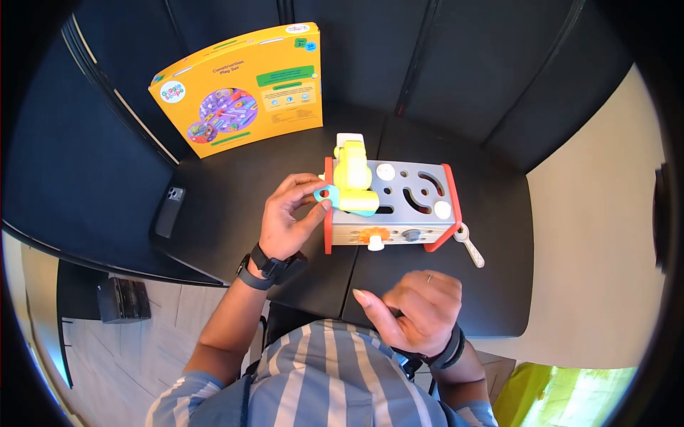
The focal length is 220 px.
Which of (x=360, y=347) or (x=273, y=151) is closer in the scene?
(x=360, y=347)

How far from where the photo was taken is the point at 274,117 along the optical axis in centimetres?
51.6

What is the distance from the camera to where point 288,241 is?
306mm

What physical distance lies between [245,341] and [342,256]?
270 mm

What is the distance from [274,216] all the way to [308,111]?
362mm

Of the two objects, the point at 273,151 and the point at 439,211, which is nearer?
the point at 439,211

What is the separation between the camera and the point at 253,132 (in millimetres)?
543

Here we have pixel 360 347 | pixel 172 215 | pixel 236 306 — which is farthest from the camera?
pixel 172 215

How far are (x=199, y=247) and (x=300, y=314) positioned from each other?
0.31 m

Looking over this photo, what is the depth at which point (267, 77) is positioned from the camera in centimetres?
39.0

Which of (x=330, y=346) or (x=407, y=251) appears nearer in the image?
(x=330, y=346)

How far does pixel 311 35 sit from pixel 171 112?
364mm

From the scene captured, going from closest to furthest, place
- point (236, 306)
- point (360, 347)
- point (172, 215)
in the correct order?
point (236, 306), point (360, 347), point (172, 215)

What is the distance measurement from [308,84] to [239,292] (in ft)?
1.51

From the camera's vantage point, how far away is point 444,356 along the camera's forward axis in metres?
0.21

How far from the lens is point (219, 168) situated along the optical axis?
1.801 feet

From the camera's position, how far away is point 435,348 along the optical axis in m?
0.21

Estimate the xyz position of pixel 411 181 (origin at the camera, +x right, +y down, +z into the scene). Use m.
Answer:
(0.135, -0.068, 0.375)

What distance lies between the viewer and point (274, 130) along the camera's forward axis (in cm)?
55.8

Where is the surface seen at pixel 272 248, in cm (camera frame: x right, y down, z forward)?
(-9.3, 4.2, 30.8)

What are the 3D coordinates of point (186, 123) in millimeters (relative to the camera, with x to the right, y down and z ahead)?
(-379, -243, 420)

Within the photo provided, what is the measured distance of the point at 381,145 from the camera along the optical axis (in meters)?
0.58

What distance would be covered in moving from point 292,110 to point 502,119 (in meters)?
0.73
